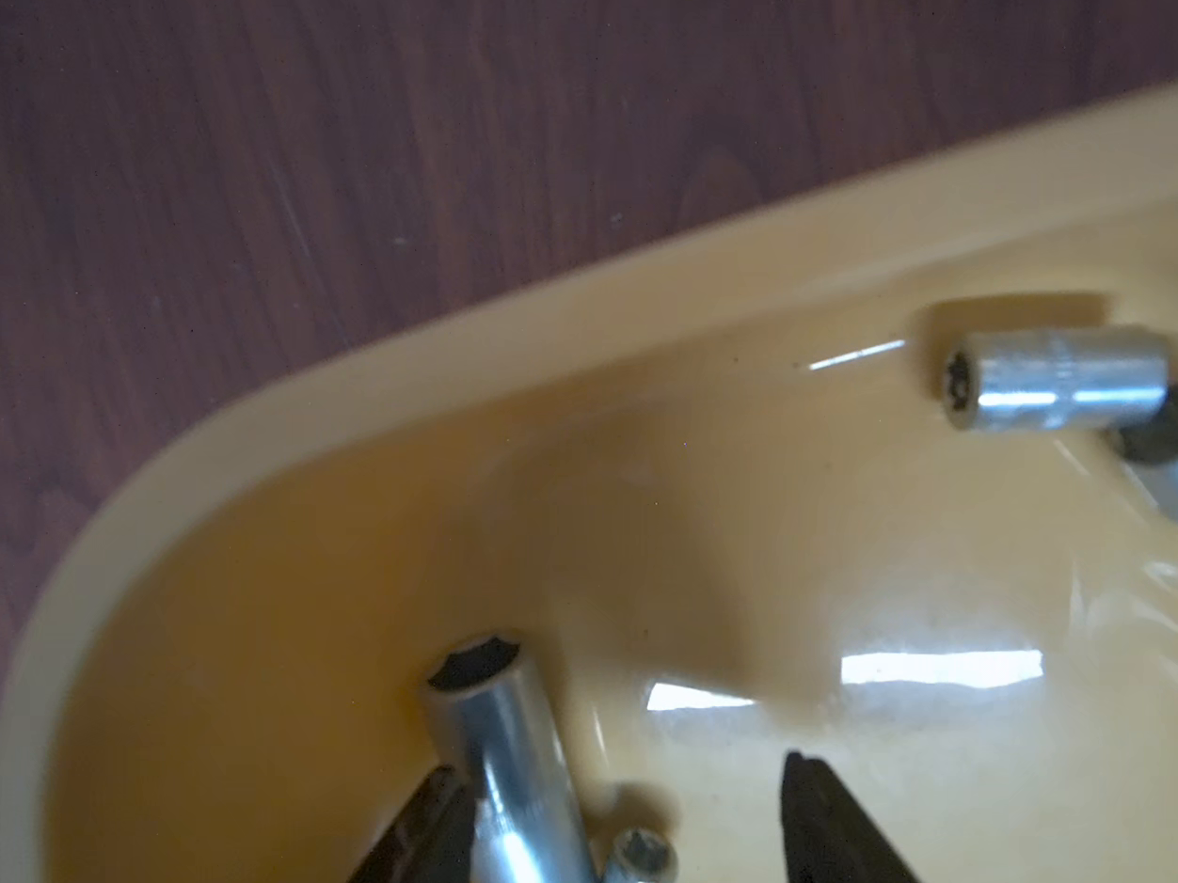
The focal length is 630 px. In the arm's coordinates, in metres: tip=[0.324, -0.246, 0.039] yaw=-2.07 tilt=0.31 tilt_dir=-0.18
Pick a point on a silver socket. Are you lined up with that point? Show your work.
Silver socket: at (1033, 377)
Spot straight below the gripper: (650, 681)
Error right in the picture ~ 0.058 m
Error up in the picture ~ 0.055 m
Picture right, in the arm's axes = (cos(yaw), sin(yaw)) = (cos(-2.07), sin(-2.07)) = (-0.479, -0.878)
Picture up, in the arm's axes = (-sin(yaw), cos(yaw)) = (0.878, -0.479)
Move = error right * picture right + error up * picture up = 0.058 * (-0.479, -0.878) + 0.055 * (0.878, -0.479) = (0.021, -0.077) m
New position = tip + move = (0.324, -0.246) + (0.021, -0.077) = (0.345, -0.323) m
Distance to move = sqrt(0.021**2 + (-0.077)**2) = 0.080 m
Lined up (within 0.02 m)? 0.080 >= 0.02, so no
